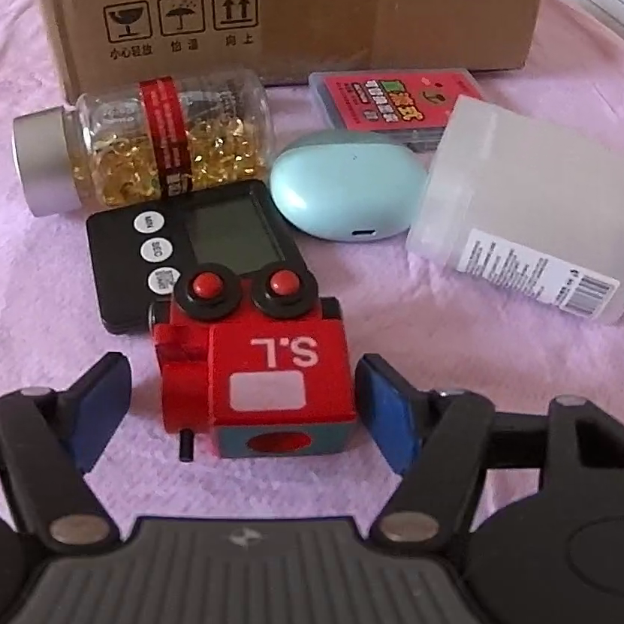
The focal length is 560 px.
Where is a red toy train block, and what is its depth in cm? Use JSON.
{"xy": [252, 356], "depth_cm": 13.9}
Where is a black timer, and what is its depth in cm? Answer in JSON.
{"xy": [140, 247], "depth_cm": 19.0}
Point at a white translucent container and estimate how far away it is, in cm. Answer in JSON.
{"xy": [528, 206], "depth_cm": 16.1}
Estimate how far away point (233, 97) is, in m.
0.195
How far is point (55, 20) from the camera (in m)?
0.226
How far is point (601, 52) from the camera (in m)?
0.318
